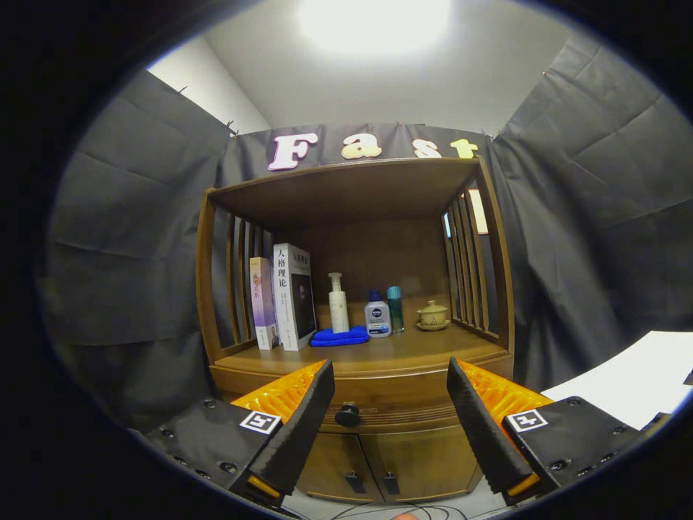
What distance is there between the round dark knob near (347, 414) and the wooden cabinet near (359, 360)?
130 millimetres.
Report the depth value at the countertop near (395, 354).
394 millimetres.
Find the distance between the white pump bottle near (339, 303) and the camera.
591 millimetres.
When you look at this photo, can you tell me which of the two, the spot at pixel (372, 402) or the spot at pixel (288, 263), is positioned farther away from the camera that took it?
The spot at pixel (288, 263).
